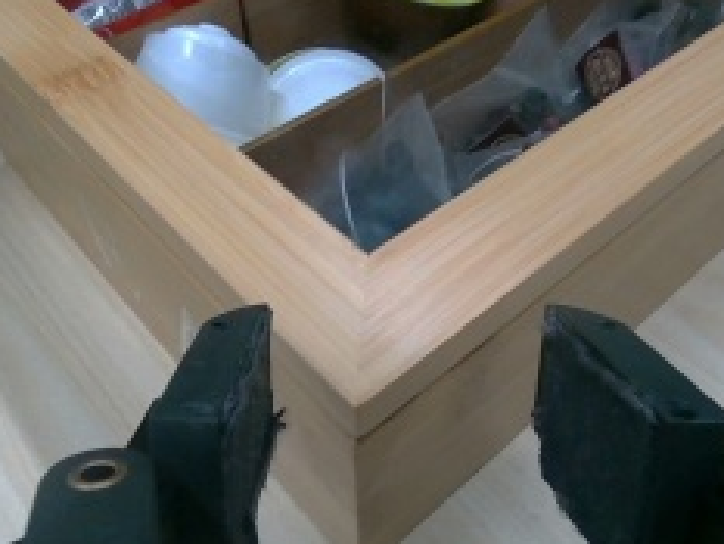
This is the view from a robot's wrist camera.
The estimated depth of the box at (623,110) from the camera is 0.159 m.
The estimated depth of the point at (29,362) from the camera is 0.217 m.
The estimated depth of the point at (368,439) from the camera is 0.119 m.
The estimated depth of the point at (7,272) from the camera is 0.244 m.
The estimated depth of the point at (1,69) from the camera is 0.185 m.
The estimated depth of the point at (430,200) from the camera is 0.185 m.
